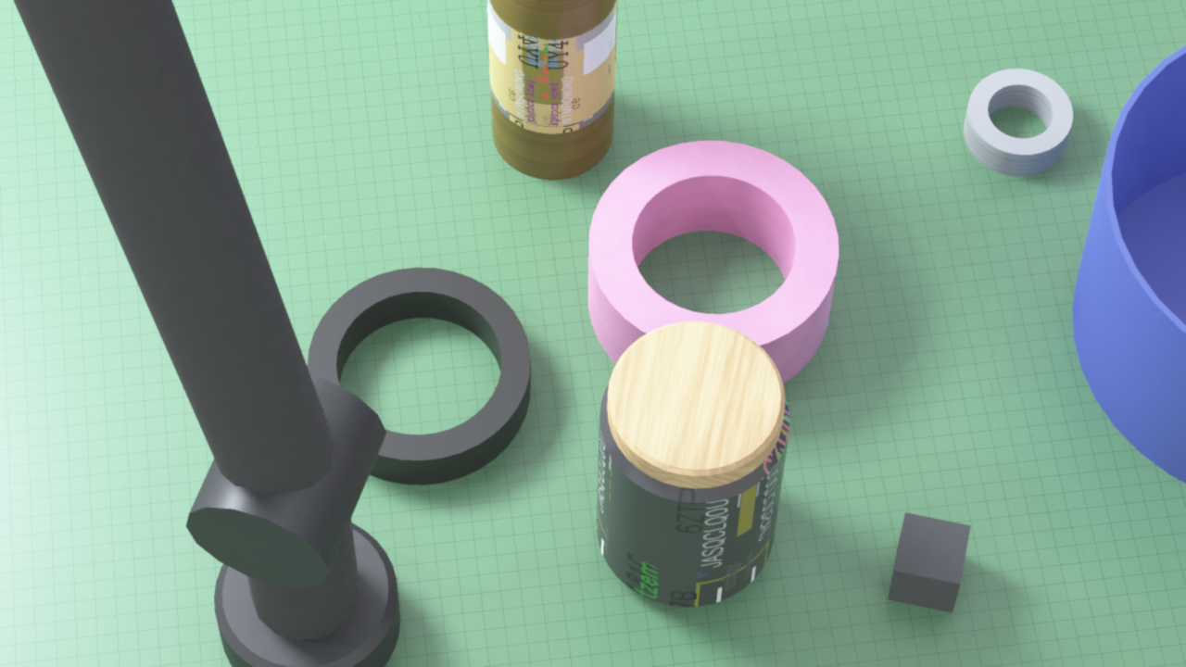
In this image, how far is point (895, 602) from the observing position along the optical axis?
1.337m

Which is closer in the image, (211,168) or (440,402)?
(211,168)

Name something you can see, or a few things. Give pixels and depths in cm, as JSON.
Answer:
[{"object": "cube", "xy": [929, 562], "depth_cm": 131.4}, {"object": "jar", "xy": [690, 463], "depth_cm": 122.8}]

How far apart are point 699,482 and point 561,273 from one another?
21.9 cm

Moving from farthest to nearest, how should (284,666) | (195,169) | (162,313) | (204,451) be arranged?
1. (204,451)
2. (284,666)
3. (162,313)
4. (195,169)

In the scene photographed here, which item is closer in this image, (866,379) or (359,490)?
(359,490)

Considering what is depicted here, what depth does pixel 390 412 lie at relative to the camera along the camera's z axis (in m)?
1.383

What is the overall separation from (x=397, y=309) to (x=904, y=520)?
0.851ft

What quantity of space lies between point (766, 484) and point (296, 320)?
10.67 inches

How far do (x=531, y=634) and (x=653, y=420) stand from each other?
0.142m

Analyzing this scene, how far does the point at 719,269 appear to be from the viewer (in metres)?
1.425

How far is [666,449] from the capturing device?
1.231 m

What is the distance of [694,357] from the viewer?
1.254 meters

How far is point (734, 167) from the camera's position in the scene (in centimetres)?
139.7

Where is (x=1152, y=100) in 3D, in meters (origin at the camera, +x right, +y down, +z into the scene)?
(0.256, -0.107, 1.364)

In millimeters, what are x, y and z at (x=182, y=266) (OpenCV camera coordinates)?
(-143, -23, 1039)

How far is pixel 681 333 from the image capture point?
126.0cm

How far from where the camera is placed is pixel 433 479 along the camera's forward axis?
1360 millimetres
